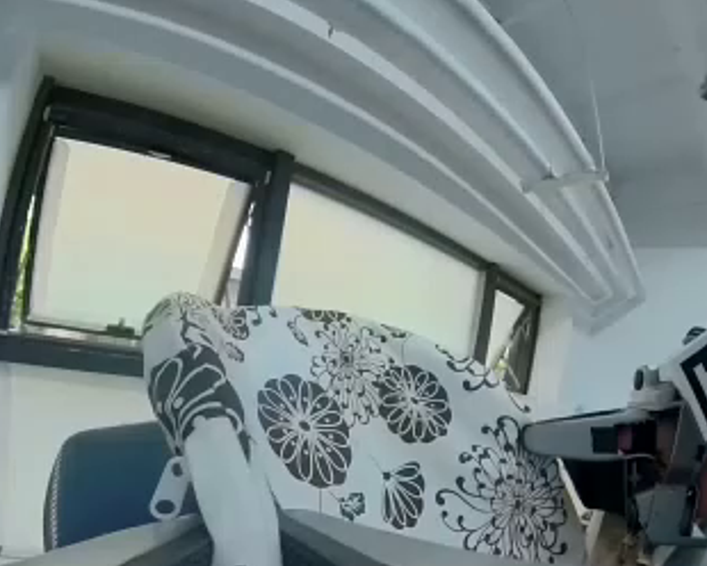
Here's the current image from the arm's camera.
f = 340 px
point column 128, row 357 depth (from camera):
32.4 inches
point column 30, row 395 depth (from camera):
25.2 inches
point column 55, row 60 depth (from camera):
24.7 inches
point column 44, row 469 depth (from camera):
25.2 inches
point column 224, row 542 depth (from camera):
2.9 inches
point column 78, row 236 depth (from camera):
32.8 inches
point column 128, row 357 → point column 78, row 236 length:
16.5 inches
